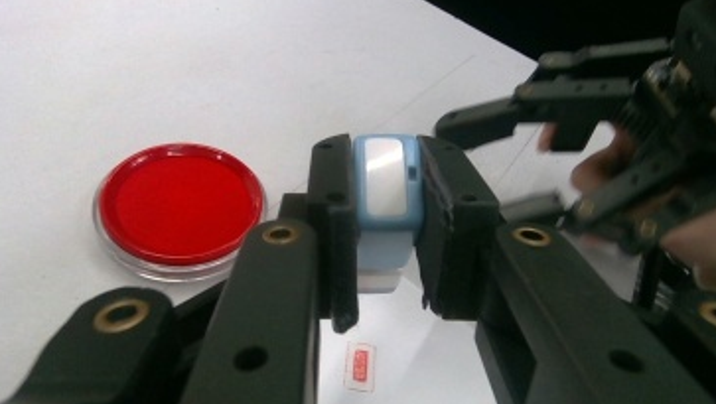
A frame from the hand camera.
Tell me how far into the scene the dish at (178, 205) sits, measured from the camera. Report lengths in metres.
Approx. 0.21 m
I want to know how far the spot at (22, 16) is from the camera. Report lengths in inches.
Approx. 11 in
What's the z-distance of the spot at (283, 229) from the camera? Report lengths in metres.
Approx. 0.08 m
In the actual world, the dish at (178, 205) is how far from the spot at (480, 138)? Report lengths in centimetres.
Approx. 15 cm
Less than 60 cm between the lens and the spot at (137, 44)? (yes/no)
Yes
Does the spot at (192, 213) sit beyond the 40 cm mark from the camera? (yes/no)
No
